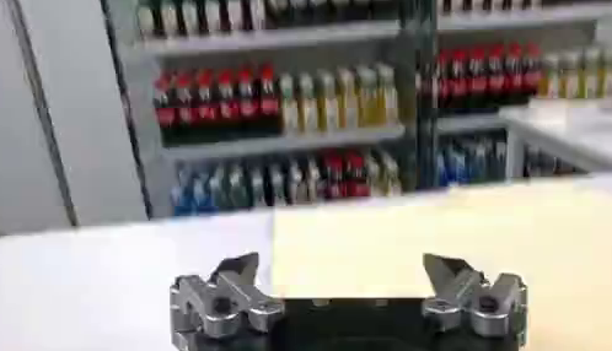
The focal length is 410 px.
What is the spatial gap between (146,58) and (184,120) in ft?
1.099

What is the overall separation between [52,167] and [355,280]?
2.037m

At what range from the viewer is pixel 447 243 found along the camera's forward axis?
567 millimetres

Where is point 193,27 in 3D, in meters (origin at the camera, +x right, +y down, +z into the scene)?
(-0.378, -0.498, 1.356)

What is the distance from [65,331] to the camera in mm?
465

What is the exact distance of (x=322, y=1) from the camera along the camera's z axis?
1.365 metres

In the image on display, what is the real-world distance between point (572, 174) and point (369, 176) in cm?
78.6

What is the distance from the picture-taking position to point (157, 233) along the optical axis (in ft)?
2.226

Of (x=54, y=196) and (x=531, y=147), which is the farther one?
(x=54, y=196)

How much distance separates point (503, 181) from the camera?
154.0 centimetres

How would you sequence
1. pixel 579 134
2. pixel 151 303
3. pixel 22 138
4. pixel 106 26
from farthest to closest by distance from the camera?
pixel 22 138 > pixel 106 26 > pixel 579 134 > pixel 151 303

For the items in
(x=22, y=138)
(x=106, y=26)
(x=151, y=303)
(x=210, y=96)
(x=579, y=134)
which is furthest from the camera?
(x=22, y=138)

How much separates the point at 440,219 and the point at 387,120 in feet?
2.884

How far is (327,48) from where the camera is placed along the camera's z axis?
1694mm

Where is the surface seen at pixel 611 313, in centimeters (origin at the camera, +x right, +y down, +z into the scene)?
(31.4, 14.2, 40.9)

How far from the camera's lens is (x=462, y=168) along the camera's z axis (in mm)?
1518

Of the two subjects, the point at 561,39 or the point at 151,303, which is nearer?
the point at 151,303

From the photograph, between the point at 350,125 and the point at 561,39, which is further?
the point at 561,39

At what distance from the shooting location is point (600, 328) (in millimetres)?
394

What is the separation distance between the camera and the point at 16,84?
1.920 meters

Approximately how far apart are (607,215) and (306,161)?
1.141 m

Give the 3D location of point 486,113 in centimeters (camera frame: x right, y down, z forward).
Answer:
(67.7, -23.3, 149.4)

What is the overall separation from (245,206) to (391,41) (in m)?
0.832
